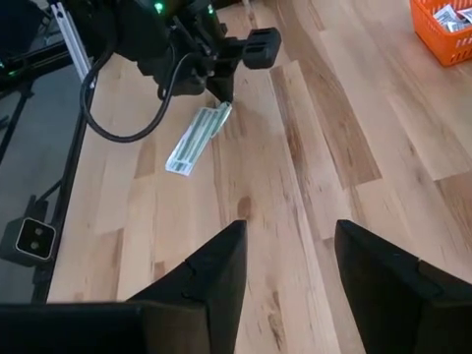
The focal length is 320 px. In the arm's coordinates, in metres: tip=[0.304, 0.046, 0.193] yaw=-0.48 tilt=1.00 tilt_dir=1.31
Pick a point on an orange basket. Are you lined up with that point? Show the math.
Orange basket: pixel (454, 47)
Where the gripper would land if lowered vertically: (353, 328)
Error right in the picture ≈ 0.157 m
Error up in the picture ≈ 0.279 m
Picture right, in the arm's axes = (cos(yaw), sin(yaw)) = (cos(-0.48), sin(-0.48)) = (0.887, -0.462)
Picture up, in the arm's axes = (-sin(yaw), cos(yaw)) = (0.462, 0.887)
Move = error right × picture right + error up × picture up = 0.157 × (0.887, -0.462) + 0.279 × (0.462, 0.887) = (0.268, 0.175) m
Goal = tip + move = (0.304, 0.046) + (0.268, 0.175) = (0.572, 0.221) m
Distance to move = √(0.268² + 0.175²) = 0.320 m
Lined up (within 0.02 m)? 0.320 ≥ 0.02, so no
